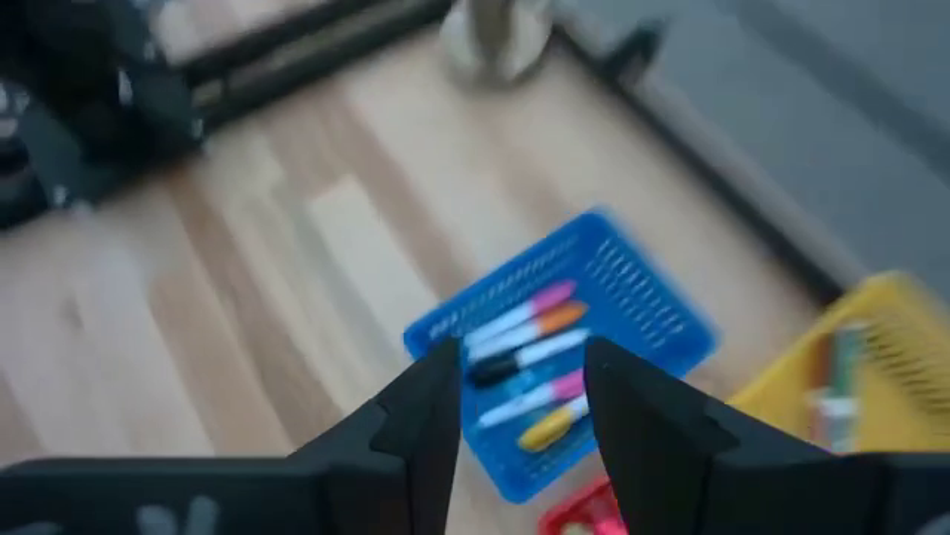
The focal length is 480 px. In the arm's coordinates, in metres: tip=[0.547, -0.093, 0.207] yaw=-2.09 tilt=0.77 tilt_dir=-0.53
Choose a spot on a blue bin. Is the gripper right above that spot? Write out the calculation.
Blue bin: pixel (572, 349)
Where the gripper would land: (491, 434)
Offset right in the image: about 0.056 m
Offset up in the image: about 0.054 m
Image right, in the arm's axes = (cos(yaw), sin(yaw)) = (cos(-2.09), sin(-2.09)) = (-0.496, -0.868)
Image up, in the arm's axes = (-sin(yaw), cos(yaw)) = (0.868, -0.496)
Move = offset right * image right + offset up * image up = 0.056 * (-0.496, -0.868) + 0.054 * (0.868, -0.496) = (0.019, -0.075) m
Target = tip + move = (0.547, -0.093) + (0.019, -0.075) = (0.566, -0.168) m
Length of the move = sqrt(0.019^2 + (-0.075)^2) = 0.077 m
Lined up (within 0.02 m)? 0.077 >= 0.02, so no
